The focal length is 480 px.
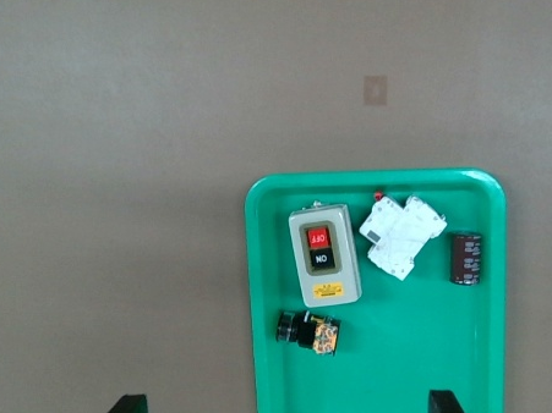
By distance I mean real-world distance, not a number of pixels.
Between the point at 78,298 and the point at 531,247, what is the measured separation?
519 mm

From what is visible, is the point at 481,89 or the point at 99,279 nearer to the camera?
the point at 481,89

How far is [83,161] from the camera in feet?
1.862

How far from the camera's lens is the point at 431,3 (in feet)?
1.480

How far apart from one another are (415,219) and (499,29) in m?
0.198

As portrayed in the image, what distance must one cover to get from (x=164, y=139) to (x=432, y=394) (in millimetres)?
454

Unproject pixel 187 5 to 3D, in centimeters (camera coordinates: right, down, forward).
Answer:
(-9.1, -21.1, 51.3)

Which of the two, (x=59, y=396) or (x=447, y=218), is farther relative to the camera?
(x=59, y=396)

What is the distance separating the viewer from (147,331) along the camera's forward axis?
1.889 ft

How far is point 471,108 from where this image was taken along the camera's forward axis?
0.453 meters

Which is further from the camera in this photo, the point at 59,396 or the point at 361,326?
the point at 59,396

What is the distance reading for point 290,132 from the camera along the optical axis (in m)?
0.502

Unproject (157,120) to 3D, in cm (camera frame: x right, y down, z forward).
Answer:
(-12.9, -9.4, 53.8)

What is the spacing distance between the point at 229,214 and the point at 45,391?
0.346 m

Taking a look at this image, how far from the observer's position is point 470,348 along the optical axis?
48.3cm

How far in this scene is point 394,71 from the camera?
468mm

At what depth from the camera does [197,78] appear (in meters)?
0.520

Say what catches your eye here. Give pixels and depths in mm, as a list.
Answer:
- green tray (463, 328): 483 mm
